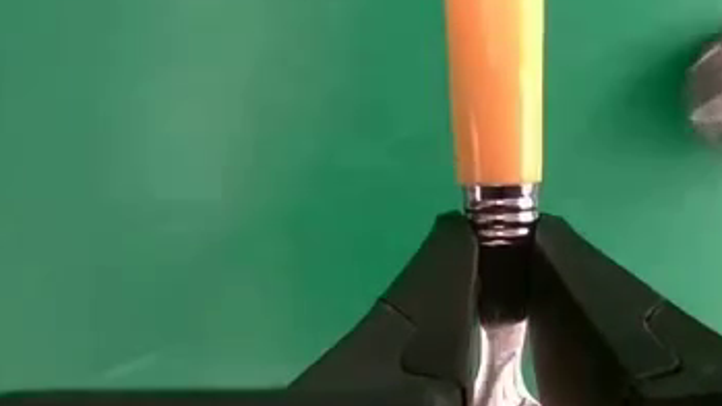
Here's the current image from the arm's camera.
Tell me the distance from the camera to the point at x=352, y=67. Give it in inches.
about 7.2 inches
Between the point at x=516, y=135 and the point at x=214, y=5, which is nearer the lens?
the point at x=516, y=135
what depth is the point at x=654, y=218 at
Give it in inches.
about 7.5 inches
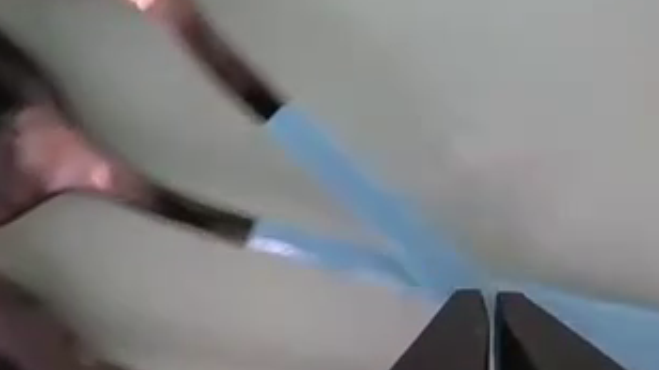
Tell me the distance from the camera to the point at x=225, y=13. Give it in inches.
about 4.1 inches
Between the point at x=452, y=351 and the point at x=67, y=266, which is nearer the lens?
the point at x=452, y=351
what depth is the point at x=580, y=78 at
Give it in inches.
about 4.1 inches
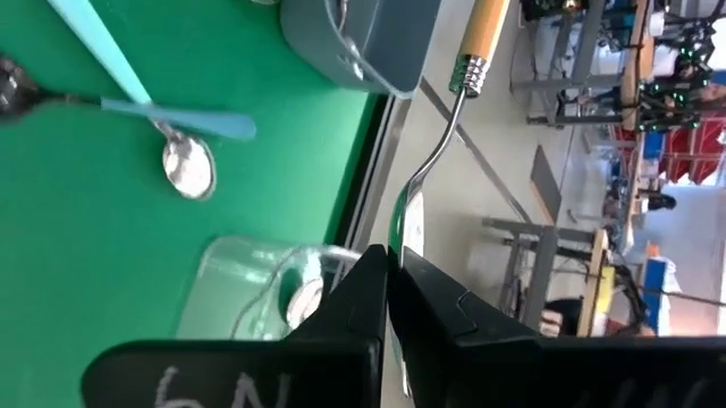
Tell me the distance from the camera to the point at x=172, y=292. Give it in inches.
about 11.3 inches
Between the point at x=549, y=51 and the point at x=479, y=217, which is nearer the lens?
the point at x=479, y=217
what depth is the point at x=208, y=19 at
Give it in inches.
about 11.2 inches
